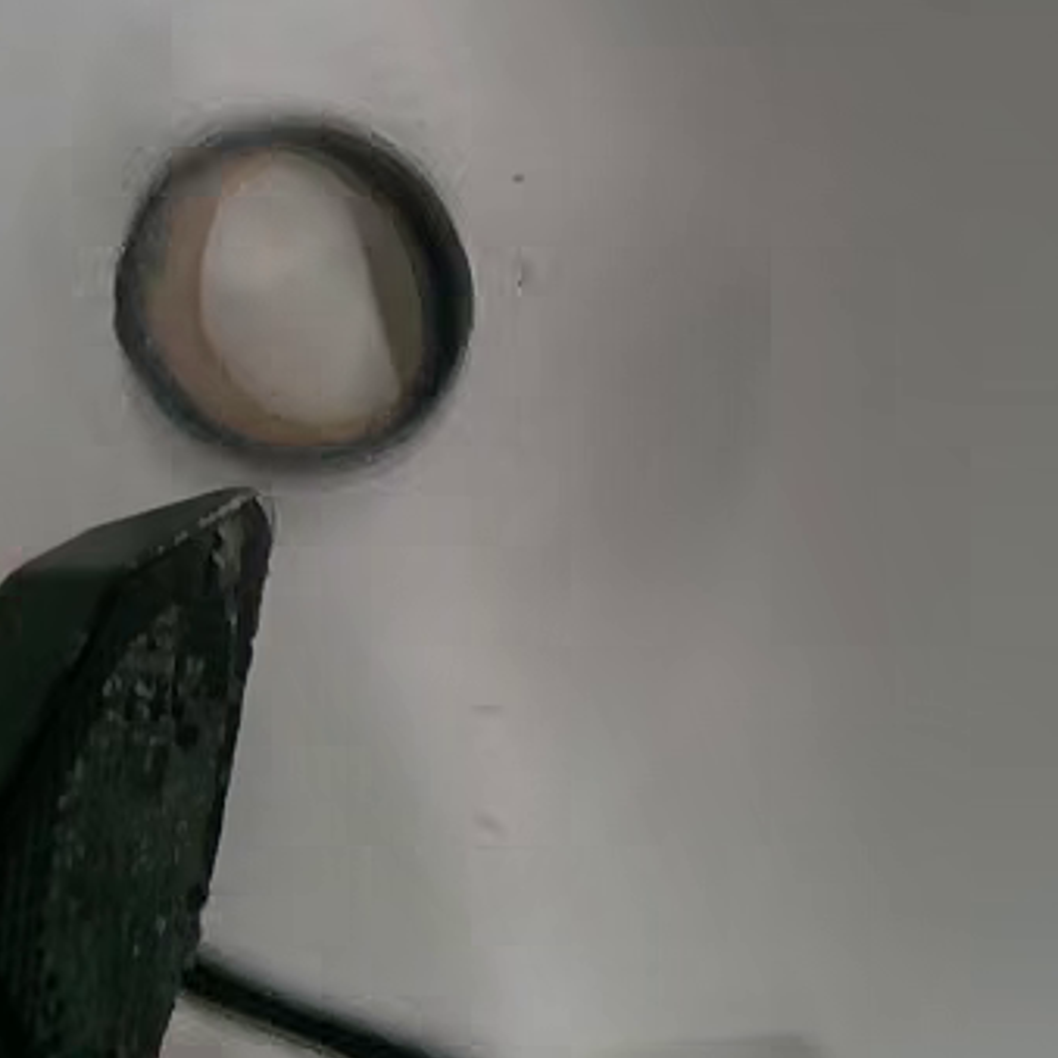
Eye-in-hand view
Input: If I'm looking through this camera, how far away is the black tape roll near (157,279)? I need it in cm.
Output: 15.2 cm
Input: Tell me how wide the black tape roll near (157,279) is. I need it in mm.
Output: 45 mm
